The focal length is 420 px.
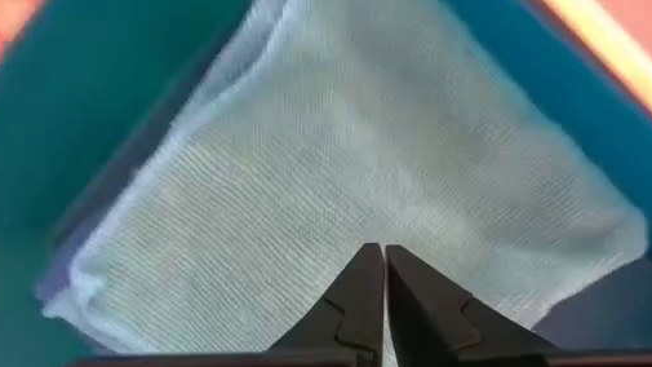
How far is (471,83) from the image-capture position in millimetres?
151

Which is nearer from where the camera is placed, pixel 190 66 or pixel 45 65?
pixel 45 65

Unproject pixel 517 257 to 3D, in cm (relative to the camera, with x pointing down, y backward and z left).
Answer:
(2.8, -15.4, -7.2)

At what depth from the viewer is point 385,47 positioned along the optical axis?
15.5 cm

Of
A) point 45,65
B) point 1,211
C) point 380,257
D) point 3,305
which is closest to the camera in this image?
point 380,257

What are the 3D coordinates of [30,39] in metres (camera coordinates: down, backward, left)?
(-0.036, -0.109, 0.073)

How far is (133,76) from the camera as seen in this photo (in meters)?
0.145

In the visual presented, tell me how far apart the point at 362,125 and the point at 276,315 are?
0.258 feet

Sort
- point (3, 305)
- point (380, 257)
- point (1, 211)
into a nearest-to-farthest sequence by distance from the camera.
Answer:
point (380, 257) < point (1, 211) < point (3, 305)

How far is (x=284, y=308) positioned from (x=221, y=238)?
0.036 meters

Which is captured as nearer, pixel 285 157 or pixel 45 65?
pixel 45 65

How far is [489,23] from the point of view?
0.136 m

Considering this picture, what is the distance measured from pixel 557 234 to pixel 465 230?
3.4cm

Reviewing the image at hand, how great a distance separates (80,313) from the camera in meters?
0.163

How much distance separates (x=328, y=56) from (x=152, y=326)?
4.74 inches

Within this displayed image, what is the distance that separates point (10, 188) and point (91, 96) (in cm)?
3.9

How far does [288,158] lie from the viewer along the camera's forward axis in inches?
6.24

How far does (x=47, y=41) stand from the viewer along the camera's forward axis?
113 millimetres

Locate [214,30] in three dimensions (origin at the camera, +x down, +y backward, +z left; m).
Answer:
(-0.057, -0.161, 0.041)

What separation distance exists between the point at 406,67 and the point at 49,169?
12.8 centimetres

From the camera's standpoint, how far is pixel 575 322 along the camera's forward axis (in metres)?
0.158

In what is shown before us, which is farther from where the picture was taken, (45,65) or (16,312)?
(16,312)

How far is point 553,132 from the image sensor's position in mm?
149
